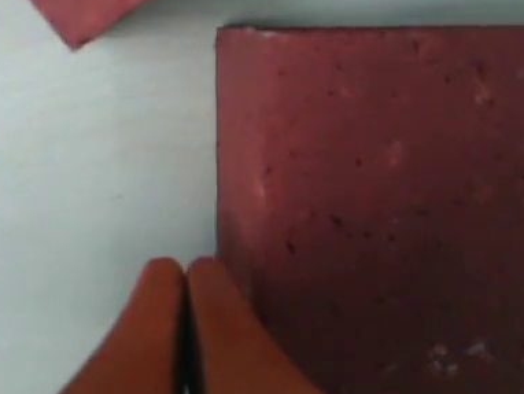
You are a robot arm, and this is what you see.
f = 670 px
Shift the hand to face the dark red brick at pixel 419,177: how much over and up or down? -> Roughly 37 millimeters right and 27 millimeters up.
